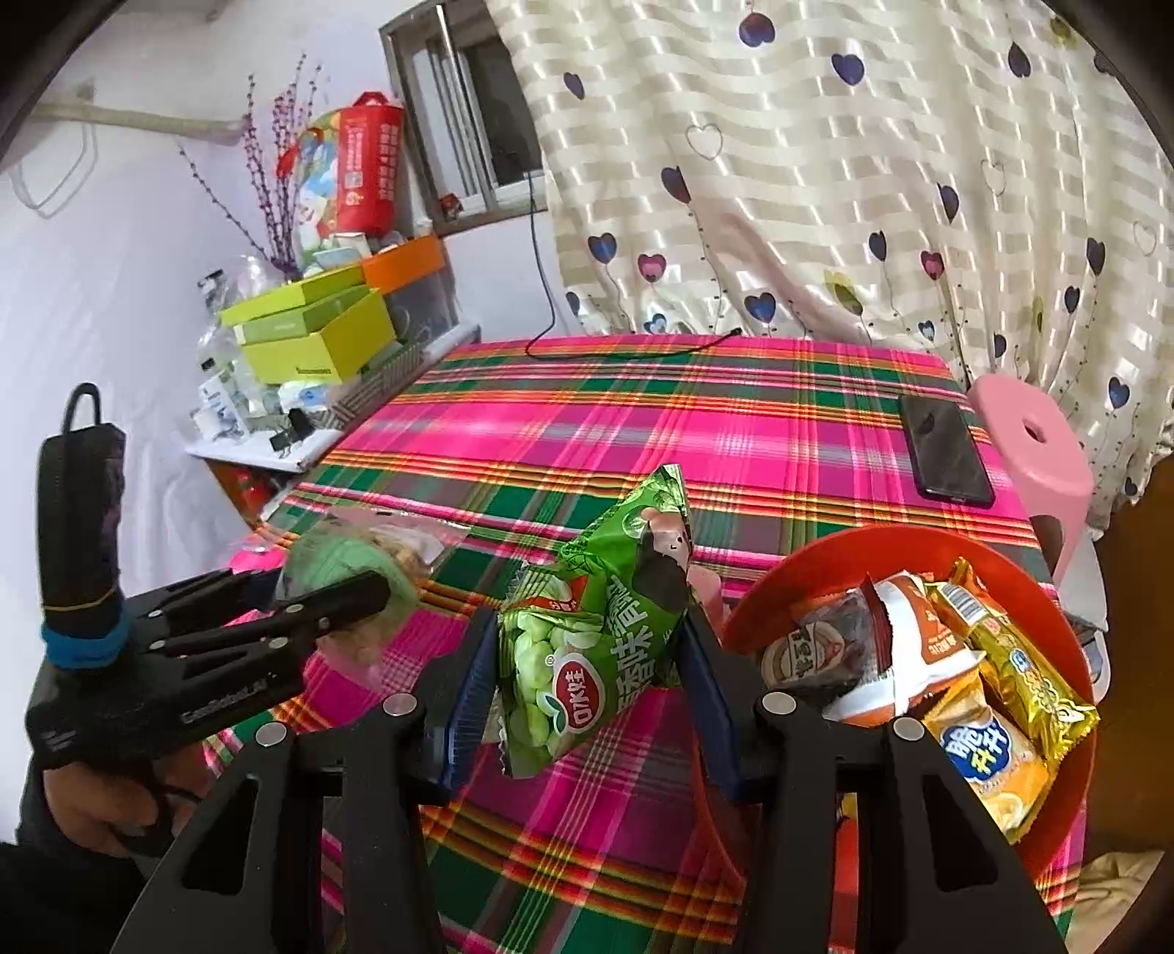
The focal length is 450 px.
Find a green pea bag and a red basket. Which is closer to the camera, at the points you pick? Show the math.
Green pea bag: pixel (585, 627), depth: about 10.2 cm
Red basket: pixel (833, 564), depth: about 22.3 cm
Depths: 10.2 < 22.3
Closer to the camera: green pea bag
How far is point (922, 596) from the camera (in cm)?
16.5
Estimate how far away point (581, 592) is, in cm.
10.9
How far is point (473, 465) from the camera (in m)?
0.434
